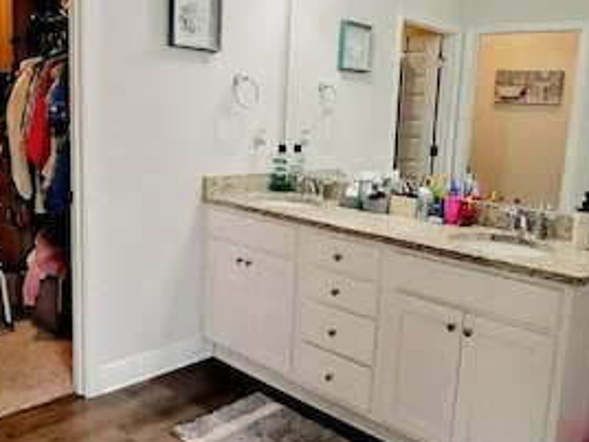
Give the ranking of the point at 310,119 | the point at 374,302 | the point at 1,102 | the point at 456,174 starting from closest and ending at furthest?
the point at 374,302 → the point at 456,174 → the point at 310,119 → the point at 1,102

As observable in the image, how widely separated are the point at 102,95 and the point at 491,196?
1.66m

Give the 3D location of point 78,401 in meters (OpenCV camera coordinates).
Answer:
(-0.94, 0.77, 2.58)

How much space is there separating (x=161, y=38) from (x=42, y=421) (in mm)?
1664

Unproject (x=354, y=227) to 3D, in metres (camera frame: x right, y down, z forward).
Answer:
(0.23, 0.02, 2.26)

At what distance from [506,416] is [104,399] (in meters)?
1.66

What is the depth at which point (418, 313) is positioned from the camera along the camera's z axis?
2.09m

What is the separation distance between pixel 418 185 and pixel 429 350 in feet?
2.98

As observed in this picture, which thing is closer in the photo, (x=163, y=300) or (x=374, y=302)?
(x=374, y=302)

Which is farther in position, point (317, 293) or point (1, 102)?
point (1, 102)

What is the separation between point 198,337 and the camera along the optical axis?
301 cm

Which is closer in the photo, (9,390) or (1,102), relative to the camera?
(9,390)

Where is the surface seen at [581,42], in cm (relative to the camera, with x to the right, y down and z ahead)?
(107, -67, 219)

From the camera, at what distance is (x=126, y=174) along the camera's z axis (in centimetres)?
254

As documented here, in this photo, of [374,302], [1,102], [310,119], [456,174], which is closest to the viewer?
[374,302]

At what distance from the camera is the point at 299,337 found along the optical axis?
8.18ft

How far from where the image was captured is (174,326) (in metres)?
2.88

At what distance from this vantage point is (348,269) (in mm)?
2284

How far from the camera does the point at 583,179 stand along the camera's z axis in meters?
2.23

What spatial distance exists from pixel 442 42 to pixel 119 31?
1.41 metres

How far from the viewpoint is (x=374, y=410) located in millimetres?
2276

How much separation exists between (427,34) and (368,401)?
5.30 ft

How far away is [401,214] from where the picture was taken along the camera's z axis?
2.65 meters
